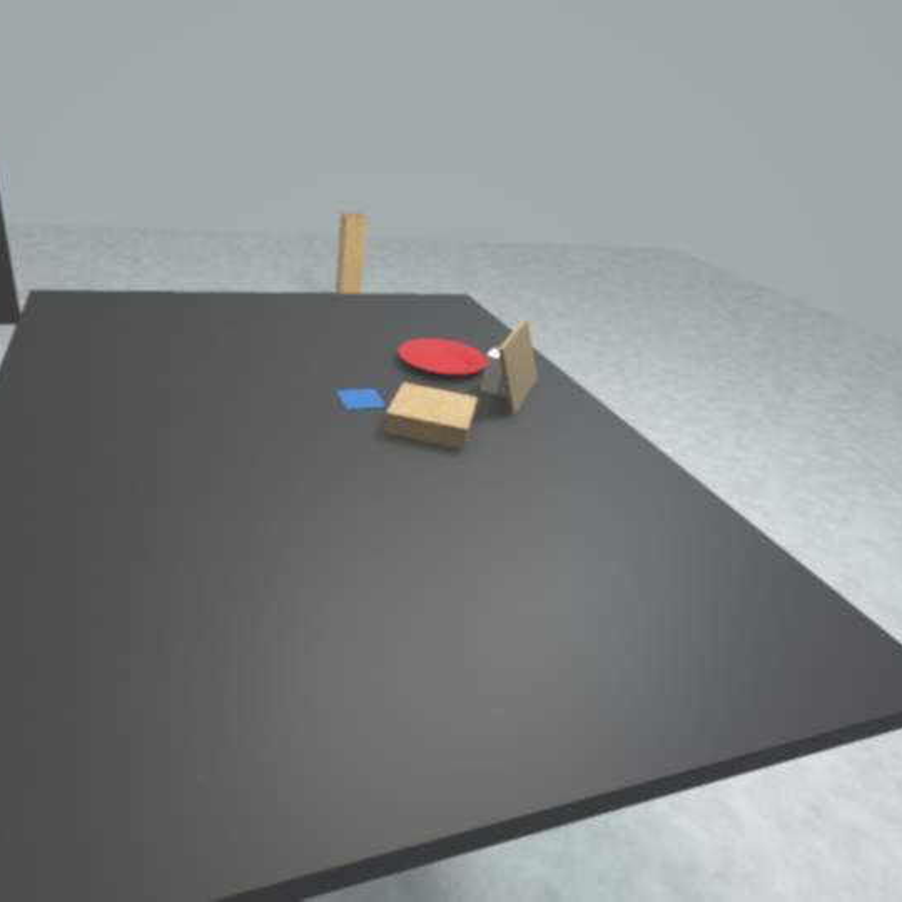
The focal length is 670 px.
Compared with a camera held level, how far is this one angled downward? ~29°
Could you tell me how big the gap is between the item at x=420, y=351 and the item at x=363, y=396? ~11.1 cm
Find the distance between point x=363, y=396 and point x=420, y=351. ~23.5 cm
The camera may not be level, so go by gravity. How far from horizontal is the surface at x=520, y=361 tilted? ~69°
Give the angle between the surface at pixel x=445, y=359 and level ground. ~1°
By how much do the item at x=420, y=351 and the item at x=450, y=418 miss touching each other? ~11.2 cm
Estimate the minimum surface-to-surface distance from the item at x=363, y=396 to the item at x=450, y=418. ~1.7 cm
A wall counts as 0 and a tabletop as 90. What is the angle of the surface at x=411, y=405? ~90°
